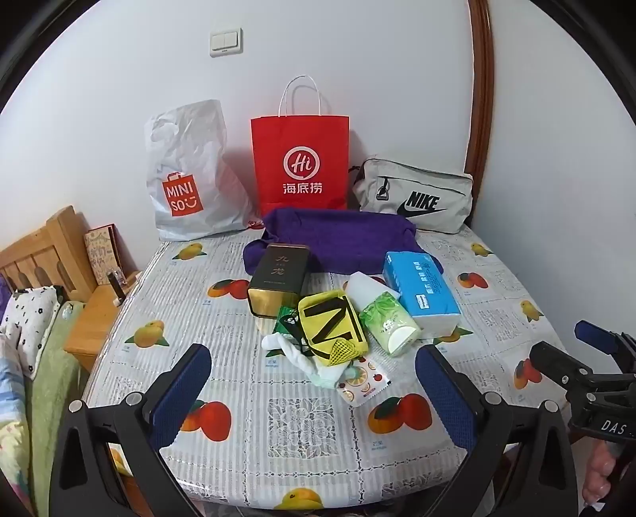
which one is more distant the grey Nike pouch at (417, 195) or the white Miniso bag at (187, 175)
Farther: the grey Nike pouch
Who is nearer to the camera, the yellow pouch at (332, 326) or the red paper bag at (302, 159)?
The nearer one is the yellow pouch.
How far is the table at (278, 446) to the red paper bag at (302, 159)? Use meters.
Somewhere around 0.554 meters.
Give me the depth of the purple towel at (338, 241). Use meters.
Its depth is about 0.547 meters.
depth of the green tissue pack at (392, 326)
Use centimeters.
The camera is 29.6 centimeters from the green tissue pack at (392, 326).
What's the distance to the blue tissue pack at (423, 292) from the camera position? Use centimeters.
The depth is 33.6 centimeters.
